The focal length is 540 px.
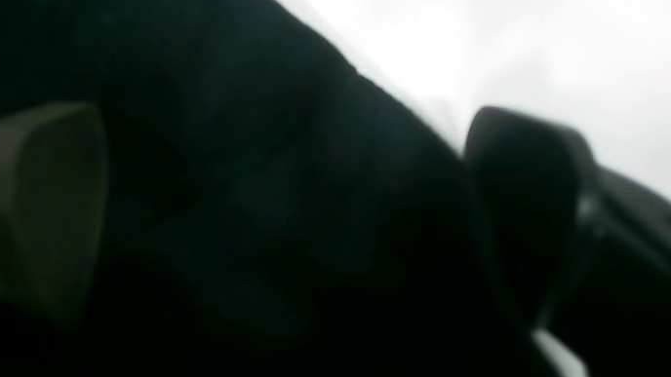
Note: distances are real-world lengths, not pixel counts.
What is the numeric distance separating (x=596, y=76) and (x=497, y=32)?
0.027 metres

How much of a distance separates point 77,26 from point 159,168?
3.7cm

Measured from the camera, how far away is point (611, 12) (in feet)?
0.470

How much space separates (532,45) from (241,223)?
3.52 inches

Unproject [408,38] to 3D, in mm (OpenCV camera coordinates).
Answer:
(19, -40, 142)

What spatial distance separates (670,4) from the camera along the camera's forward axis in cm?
14.4

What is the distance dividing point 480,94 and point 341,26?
0.040 m

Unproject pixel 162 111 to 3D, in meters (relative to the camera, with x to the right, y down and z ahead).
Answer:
(-0.036, -0.016, 0.108)

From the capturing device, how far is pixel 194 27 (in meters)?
0.111

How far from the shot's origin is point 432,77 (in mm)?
141

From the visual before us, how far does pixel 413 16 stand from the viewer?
14.3cm

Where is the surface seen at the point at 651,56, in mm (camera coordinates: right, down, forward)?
(79, -33, 142)

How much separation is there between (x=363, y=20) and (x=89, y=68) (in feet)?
0.233

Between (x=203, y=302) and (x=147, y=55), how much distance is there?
5.3cm

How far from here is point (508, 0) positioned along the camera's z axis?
5.65 inches

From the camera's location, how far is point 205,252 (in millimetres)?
105

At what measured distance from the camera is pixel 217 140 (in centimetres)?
10.8

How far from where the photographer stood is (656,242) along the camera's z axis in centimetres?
6.8
